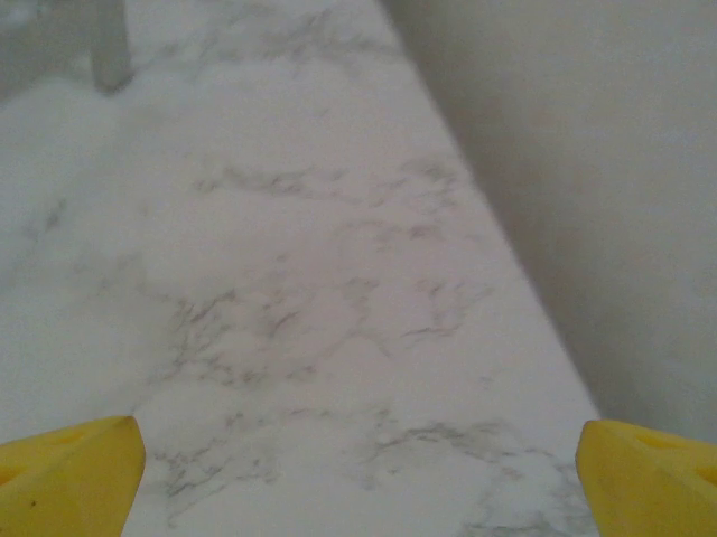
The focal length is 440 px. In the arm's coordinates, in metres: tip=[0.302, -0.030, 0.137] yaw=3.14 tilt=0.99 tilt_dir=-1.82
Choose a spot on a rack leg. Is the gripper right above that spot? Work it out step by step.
Rack leg: at (109, 45)
Where the gripper would land: (262, 482)
Offset right in the picture ≈ -0.107 m
Offset up in the picture ≈ 0.194 m
Picture right, in the arm's axes = (cos(yaw), sin(yaw)) = (cos(3.14), sin(3.14)) = (-1.000, 0.002)
Picture up, in the arm's axes = (-sin(yaw), cos(yaw)) = (-0.002, -1.000)
Move = offset right × picture right + offset up × picture up = -0.107 × (-1.000, 0.002) + 0.194 × (-0.002, -1.000) = (0.107, -0.194) m
Target = tip + move = (0.302, -0.030) + (0.107, -0.194) = (0.409, -0.224) m
Distance to move = √(0.107² + (-0.194)²) = 0.222 m
Lined up (within 0.02 m)? 0.222 ≥ 0.02, so no
